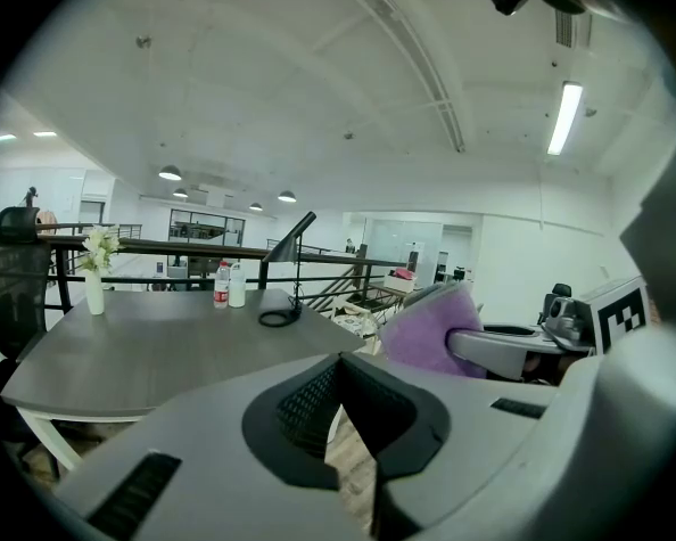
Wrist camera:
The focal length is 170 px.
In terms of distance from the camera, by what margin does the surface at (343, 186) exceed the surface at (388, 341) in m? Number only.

4.10

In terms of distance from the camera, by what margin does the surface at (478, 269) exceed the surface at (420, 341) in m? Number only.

2.72

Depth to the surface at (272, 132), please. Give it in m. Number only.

2.79

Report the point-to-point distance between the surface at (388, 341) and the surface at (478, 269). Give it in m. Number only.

3.89

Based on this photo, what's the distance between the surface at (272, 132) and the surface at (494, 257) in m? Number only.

5.13

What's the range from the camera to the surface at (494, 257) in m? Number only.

2.65

